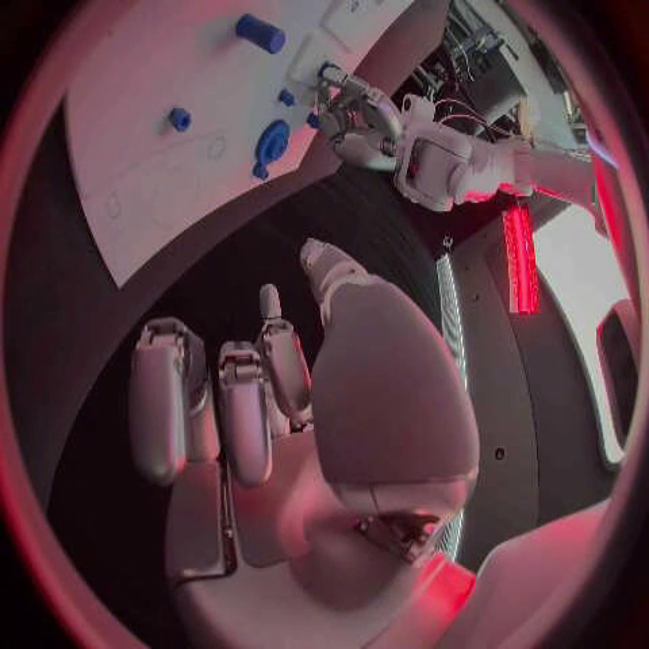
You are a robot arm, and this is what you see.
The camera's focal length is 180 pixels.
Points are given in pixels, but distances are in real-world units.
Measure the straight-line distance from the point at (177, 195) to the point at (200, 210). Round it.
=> 2 inches
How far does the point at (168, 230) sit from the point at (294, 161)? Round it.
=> 11 inches
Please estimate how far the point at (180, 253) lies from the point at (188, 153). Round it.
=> 6 inches
